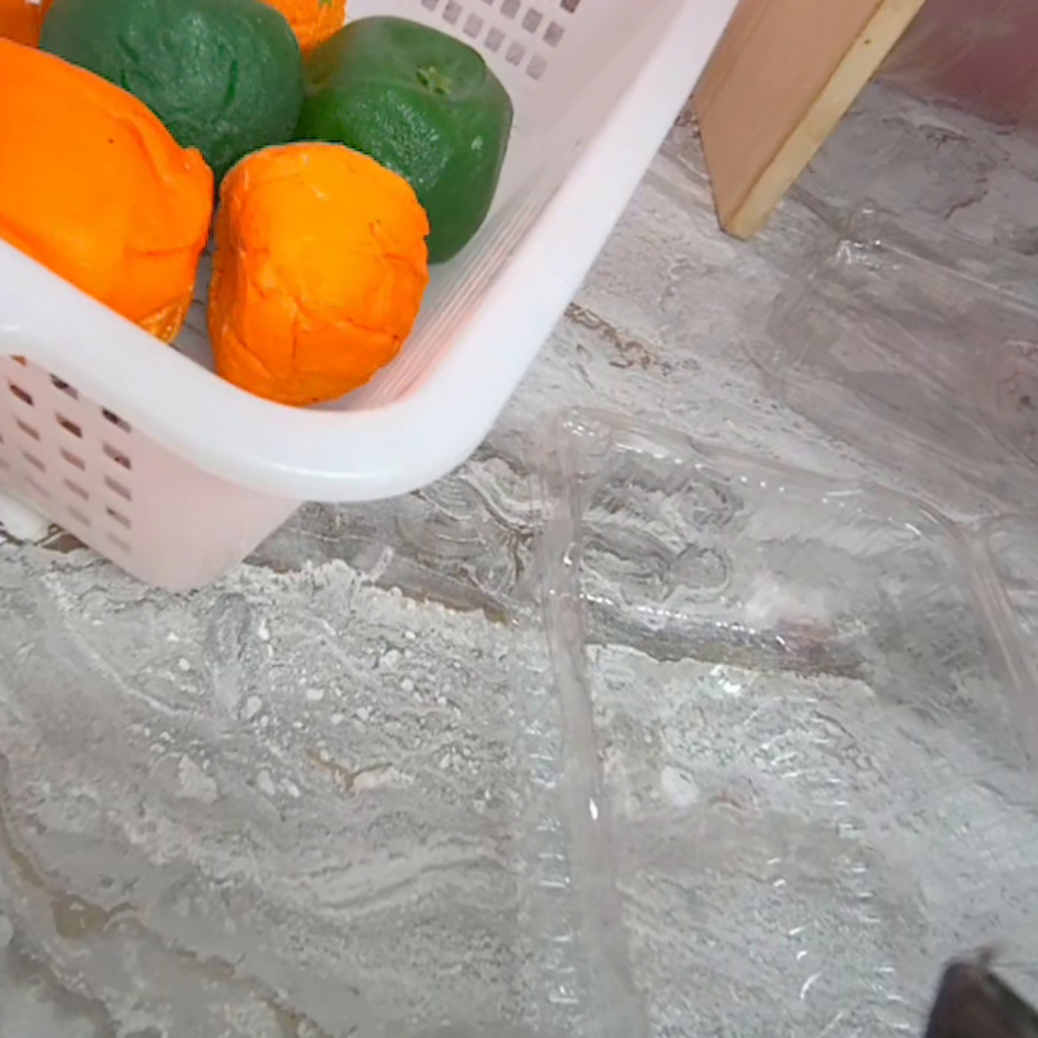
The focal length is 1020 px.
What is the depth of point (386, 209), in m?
0.25
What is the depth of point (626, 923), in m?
0.24
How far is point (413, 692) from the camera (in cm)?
25.3
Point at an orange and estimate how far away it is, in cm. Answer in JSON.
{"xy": [33, 141], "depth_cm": 21.4}
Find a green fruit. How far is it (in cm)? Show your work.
Position in the image: (405, 97)
Edges: (327, 39), (495, 192)
Size in the image = √((495 − 327)² + (192 − 39)²) = 227 px
Actual size ≈ 6.6 cm
Distance = focal length × actual size / size in the image = 1020 × 6.6 / 227 = 29.7 cm
